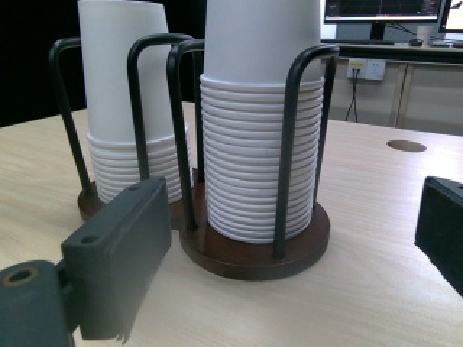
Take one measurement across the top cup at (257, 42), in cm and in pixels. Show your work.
Physical size: about 6.1 cm
Edge pixels: (206, 42), (319, 42)
Size in pixels = 319 - 206 = 113 px
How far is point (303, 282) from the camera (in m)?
0.185
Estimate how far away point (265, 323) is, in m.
0.159
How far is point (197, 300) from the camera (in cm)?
17.1
